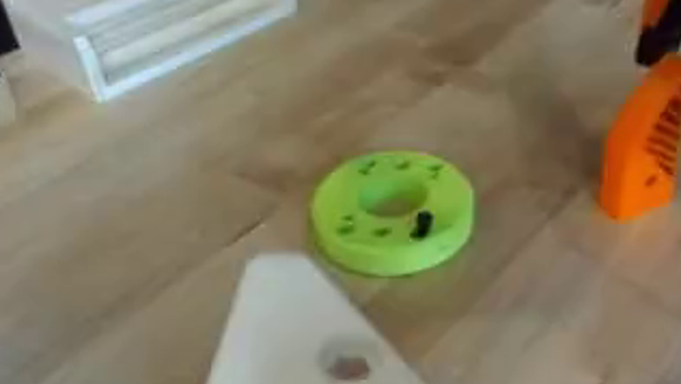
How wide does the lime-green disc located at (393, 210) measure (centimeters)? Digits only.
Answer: 8.8
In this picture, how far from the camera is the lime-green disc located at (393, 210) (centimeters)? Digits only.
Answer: 44.7
